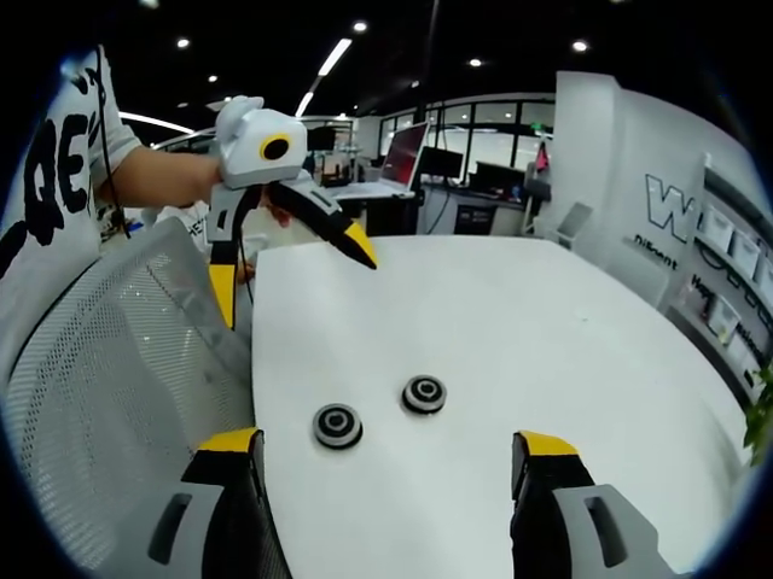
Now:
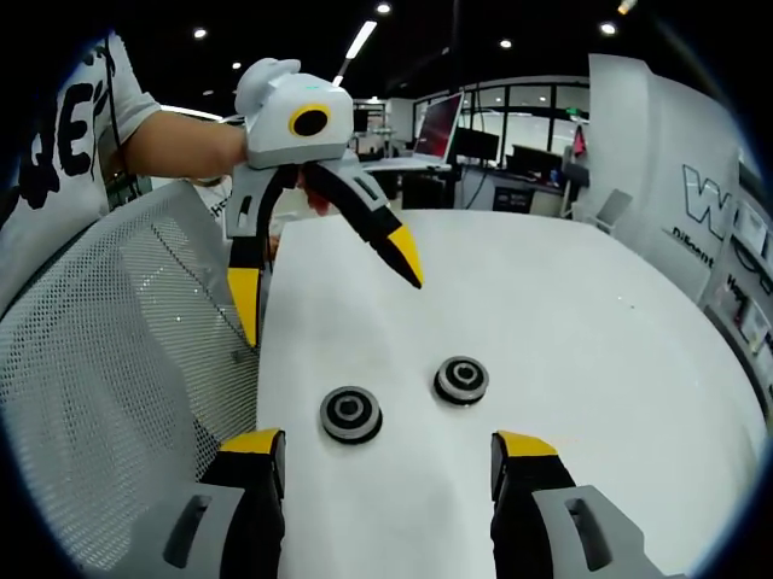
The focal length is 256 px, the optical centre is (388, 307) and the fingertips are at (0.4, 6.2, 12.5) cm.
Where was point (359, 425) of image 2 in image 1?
[344, 434]
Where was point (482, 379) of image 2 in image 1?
[441, 393]
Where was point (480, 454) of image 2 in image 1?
[445, 457]
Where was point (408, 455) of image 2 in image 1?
[385, 459]
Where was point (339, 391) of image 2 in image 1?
[328, 407]
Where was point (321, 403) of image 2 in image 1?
[313, 417]
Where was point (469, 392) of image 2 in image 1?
[431, 404]
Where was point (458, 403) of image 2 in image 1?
[422, 413]
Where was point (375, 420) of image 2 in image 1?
[357, 430]
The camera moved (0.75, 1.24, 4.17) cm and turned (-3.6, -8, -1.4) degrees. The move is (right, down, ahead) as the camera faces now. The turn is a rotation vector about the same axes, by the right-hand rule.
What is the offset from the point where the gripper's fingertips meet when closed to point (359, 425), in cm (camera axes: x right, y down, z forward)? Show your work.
Same point in image 1: (344, 434)
Lens distortion: too large to triangulate
Estimated depth ≈ 15.6 cm
Right of the camera ≈ -1.9 cm
Down from the camera ≈ 7.8 cm
Offset = (right, down, depth) − fingertips = (-1.9, 7.8, 15.6) − (0.4, 6.2, 12.5) = (-2.3, 1.6, 3.1) cm
Between the fingers? no
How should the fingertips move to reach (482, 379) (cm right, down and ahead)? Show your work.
Same point in image 1: (441, 393)
Lens distortion: small
With the camera's turn undone = (441, 393) rotated by (3.6, 8, 1.4) degrees = (476, 380)
Disparity in x = 476 − 482 = -6 px, too small to triangulate
Estimated depth ≈ 18.8 cm
Right of the camera ≈ 7.5 cm
Down from the camera ≈ 5.7 cm
Offset = (right, down, depth) − fingertips = (7.5, 5.7, 18.8) − (0.4, 6.2, 12.5) = (7.1, -0.5, 6.3) cm
Between the fingers? no
